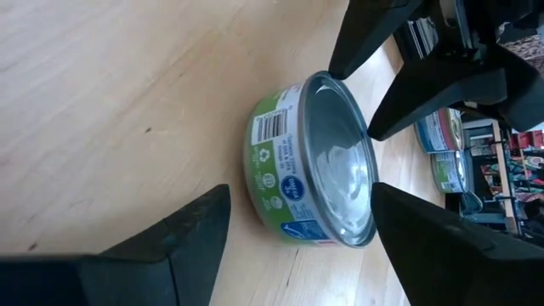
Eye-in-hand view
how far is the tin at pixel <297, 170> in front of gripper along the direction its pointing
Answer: 0.4 inches
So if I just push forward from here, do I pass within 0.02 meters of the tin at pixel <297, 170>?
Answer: yep
